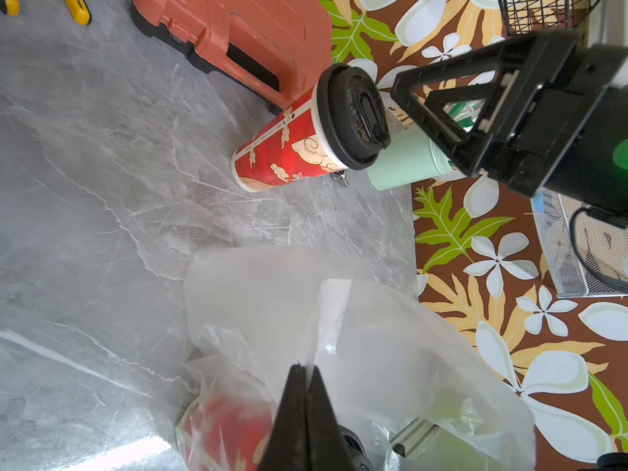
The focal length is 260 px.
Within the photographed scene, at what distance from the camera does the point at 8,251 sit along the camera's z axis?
18.6cm

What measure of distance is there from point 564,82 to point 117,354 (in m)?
0.350

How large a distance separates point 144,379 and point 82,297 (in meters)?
0.090

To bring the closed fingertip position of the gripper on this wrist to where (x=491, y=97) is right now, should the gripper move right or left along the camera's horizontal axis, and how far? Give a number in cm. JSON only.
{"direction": "right", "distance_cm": 9.3}

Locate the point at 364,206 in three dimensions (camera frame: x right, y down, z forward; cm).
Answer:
(10.6, -5.8, 56.9)

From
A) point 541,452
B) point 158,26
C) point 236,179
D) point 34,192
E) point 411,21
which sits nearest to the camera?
point 34,192

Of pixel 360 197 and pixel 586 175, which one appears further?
pixel 360 197

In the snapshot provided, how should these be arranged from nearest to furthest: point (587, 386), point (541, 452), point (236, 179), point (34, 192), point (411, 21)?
point (34, 192) < point (236, 179) < point (411, 21) < point (587, 386) < point (541, 452)

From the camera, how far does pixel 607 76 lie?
117 millimetres

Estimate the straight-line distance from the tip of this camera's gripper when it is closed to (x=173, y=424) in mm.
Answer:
245

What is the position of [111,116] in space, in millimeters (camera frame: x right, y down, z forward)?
(-194, -107, 243)

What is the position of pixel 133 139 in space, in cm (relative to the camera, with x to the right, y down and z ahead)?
(-18.0, -8.9, 25.4)

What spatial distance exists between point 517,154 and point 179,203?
290 mm

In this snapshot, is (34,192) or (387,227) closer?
(34,192)

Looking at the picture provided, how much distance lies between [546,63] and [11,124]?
1.131 feet

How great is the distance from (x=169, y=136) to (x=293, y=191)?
0.185 meters

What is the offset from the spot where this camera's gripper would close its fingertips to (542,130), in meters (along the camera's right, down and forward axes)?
(0.114, -0.097, 0.037)

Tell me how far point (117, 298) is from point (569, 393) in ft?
2.615

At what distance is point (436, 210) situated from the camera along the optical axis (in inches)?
30.47

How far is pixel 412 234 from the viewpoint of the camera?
737 mm

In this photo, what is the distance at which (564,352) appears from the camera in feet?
1.854

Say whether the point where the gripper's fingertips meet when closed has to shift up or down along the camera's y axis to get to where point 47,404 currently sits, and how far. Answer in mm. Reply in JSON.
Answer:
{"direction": "down", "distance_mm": 71}

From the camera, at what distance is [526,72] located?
0.407 feet

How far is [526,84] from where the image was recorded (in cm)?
12.5

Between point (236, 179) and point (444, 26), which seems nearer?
point (236, 179)

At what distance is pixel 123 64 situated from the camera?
0.254 m

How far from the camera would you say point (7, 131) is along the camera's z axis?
191 mm
